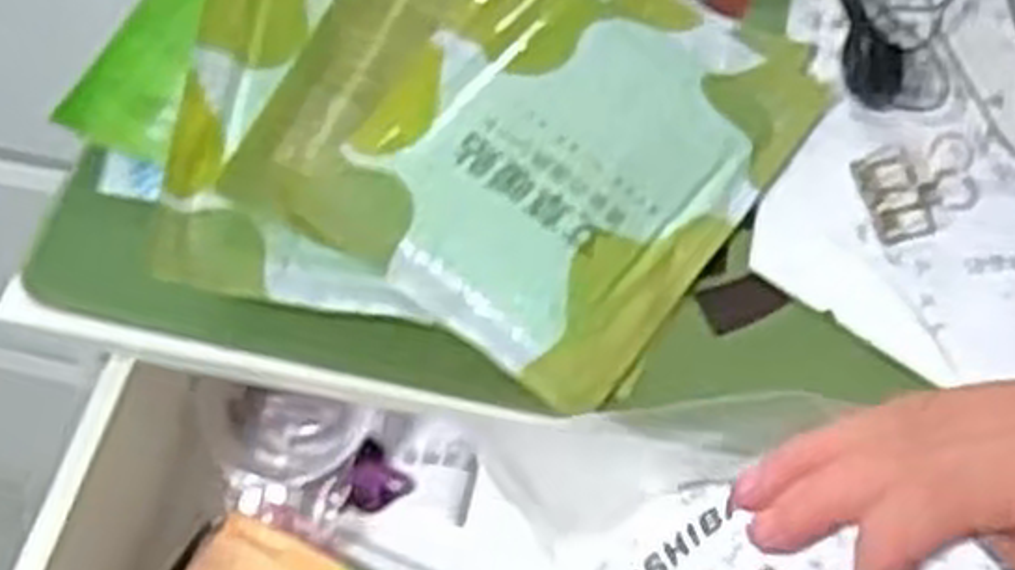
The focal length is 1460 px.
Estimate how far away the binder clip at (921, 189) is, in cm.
50.6
